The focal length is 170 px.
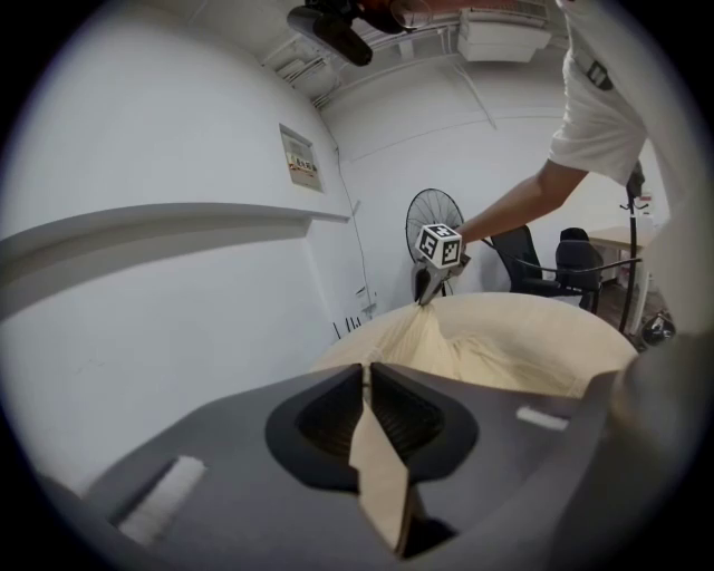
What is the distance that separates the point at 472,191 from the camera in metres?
1.35

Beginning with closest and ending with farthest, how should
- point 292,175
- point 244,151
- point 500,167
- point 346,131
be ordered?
point 244,151 < point 292,175 < point 500,167 < point 346,131

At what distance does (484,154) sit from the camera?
1.19 meters

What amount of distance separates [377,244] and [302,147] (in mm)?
1194

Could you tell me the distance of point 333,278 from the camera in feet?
4.51

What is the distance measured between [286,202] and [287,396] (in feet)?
3.56

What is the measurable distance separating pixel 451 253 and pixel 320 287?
112.9 cm

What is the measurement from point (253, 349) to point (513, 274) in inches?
68.02

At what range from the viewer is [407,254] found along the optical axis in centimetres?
173.0

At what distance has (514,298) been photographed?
22.15 inches

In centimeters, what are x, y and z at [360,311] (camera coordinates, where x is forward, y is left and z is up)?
(167.0, -1.1, -28.1)

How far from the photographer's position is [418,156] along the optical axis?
1410 mm

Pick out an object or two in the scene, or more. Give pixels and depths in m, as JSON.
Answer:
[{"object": "pants", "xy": [469, 358], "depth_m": 0.376}]

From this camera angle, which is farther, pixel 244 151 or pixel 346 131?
pixel 346 131

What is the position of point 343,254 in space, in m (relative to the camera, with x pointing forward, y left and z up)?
(1.560, 0.157, 0.273)

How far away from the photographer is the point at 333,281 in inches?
53.75

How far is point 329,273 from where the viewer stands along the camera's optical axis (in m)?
1.34

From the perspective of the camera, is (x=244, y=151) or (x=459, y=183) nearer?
(x=244, y=151)
